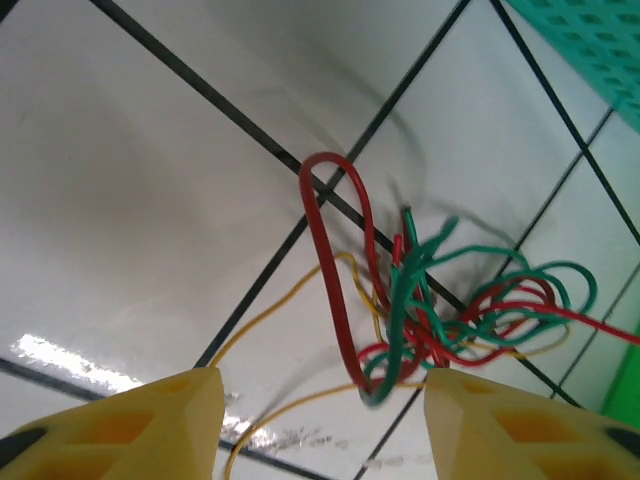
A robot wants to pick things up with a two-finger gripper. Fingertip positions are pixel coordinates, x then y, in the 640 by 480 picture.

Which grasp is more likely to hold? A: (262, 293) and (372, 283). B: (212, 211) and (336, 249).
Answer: A

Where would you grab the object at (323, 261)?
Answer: [[284, 257], [356, 246]]

